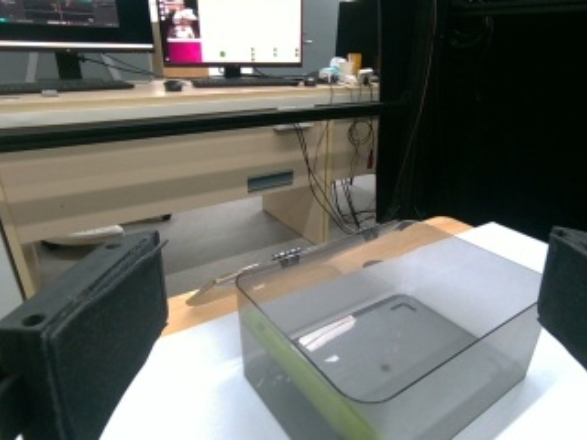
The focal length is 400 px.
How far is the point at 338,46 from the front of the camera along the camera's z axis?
2.157m

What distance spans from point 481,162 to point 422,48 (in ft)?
1.597

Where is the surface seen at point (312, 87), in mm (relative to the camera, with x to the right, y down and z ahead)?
(83, -555, 1657)

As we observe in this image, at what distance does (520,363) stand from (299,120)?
1.016m

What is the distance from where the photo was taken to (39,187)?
1.233 meters

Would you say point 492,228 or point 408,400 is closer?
point 408,400

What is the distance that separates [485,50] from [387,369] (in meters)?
1.389

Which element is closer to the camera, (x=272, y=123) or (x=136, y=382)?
(x=136, y=382)

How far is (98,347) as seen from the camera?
0.223ft

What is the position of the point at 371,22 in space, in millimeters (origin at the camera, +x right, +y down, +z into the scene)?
(378, -952, 1895)

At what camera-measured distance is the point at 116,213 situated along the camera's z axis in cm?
139.0

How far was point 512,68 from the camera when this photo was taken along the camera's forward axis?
130.8 centimetres

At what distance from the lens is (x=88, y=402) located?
6.6cm

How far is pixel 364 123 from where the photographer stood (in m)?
1.771

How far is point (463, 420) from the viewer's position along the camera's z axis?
301 mm

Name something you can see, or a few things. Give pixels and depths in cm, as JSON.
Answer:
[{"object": "box", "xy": [397, 340], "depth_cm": 40.4}]

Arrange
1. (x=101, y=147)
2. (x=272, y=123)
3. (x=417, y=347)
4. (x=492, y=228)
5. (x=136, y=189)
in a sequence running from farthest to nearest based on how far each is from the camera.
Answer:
(x=136, y=189)
(x=101, y=147)
(x=272, y=123)
(x=492, y=228)
(x=417, y=347)

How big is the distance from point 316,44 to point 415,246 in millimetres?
2855
